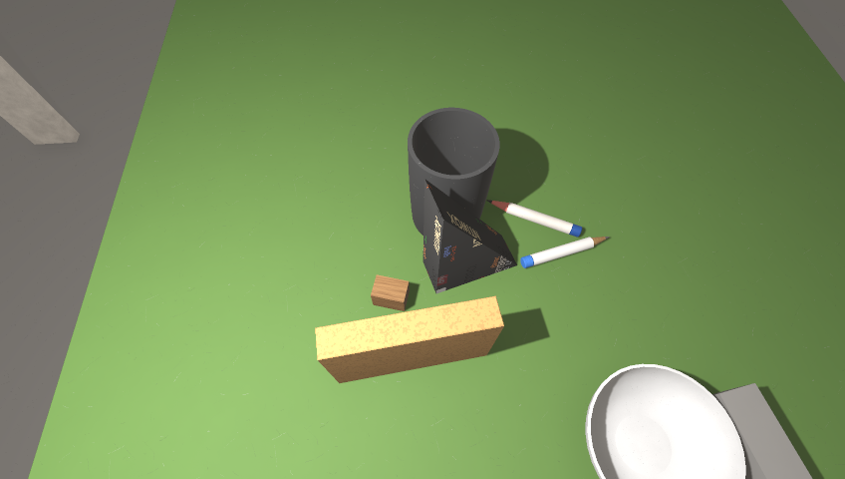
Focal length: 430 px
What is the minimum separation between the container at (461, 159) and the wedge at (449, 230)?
0.8 cm

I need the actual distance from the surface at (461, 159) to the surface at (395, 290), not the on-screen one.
18.6 cm

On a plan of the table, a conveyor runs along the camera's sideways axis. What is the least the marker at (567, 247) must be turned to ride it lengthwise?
18°

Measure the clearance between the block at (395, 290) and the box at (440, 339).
4.0 cm

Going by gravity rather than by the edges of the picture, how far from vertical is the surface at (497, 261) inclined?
0°

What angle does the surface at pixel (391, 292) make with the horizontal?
0°

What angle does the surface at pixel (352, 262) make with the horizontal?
0°

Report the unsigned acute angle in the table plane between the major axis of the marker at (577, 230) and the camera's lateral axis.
22°

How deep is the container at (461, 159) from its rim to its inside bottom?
14.1 cm

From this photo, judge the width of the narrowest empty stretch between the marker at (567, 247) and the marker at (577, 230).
0.5 cm

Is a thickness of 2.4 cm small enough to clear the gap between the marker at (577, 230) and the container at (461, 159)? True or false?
false

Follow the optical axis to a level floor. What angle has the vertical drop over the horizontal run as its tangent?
62°

